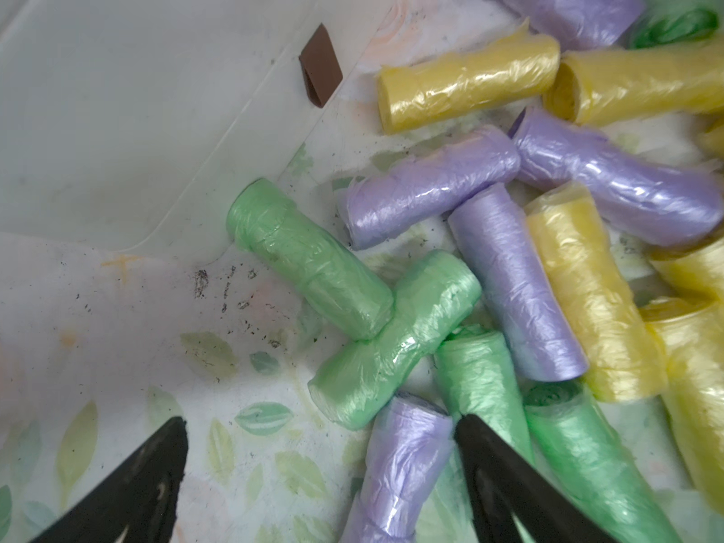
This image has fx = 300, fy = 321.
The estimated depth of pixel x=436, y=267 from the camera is 0.19 m.
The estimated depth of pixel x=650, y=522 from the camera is 0.17 m.
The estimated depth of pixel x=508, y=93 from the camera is 0.19 m.
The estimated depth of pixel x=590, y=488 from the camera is 0.17 m.
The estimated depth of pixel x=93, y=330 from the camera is 0.21 m.
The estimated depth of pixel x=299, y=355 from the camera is 0.21 m.
